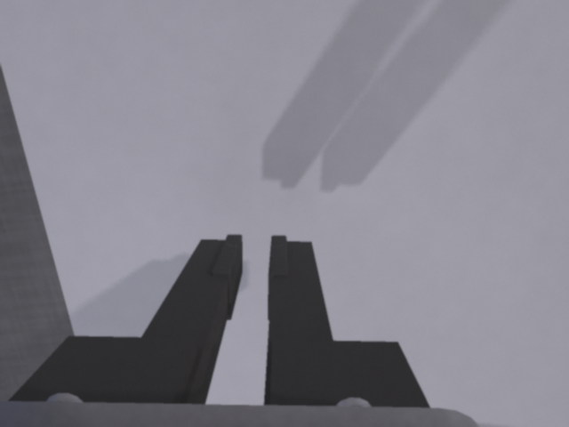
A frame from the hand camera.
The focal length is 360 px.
the point at (201, 20) z distance from camera ... 12.4 cm
range to the point at (262, 121) ... 13.3 cm
the point at (224, 22) z-depth ... 12.4 cm
lens-to-point at (52, 131) distance ... 13.6 cm
the point at (332, 245) depth ... 14.6 cm
Euclidean the point at (224, 22)–the point at (355, 238) ... 9.3 cm
camera-to-point at (355, 238) distance ... 14.5 cm
